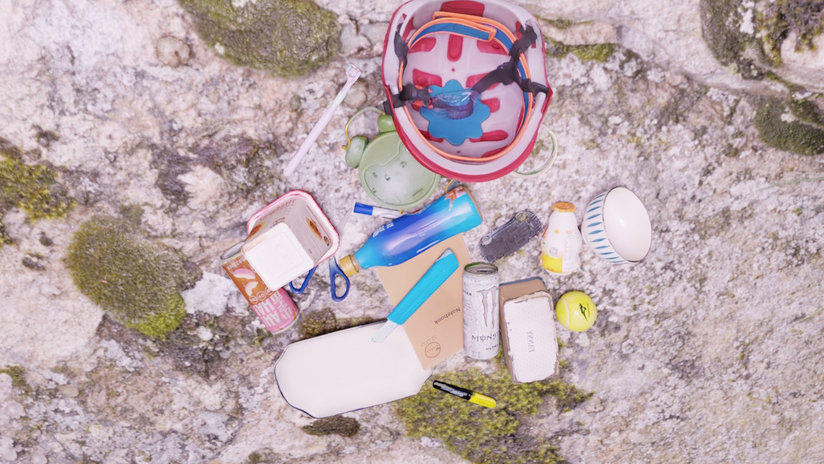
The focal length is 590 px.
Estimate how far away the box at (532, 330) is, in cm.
97.8
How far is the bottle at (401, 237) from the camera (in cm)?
87.3
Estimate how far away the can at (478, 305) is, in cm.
94.2
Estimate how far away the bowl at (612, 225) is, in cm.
89.8
